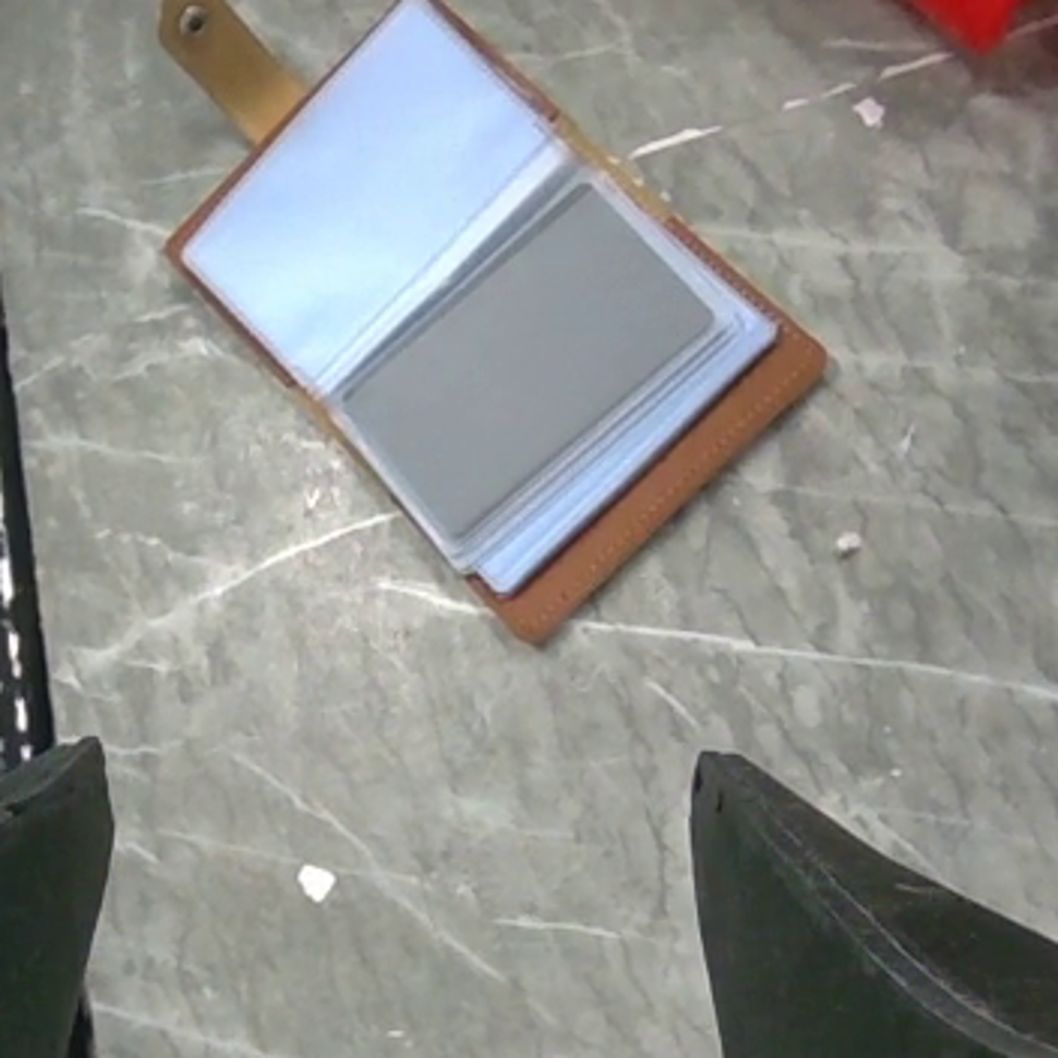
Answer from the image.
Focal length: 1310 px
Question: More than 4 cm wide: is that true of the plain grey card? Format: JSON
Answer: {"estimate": true}

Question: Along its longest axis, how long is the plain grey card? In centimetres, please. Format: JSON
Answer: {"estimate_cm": 8.9}

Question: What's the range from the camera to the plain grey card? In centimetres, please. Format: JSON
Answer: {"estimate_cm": 33.3}

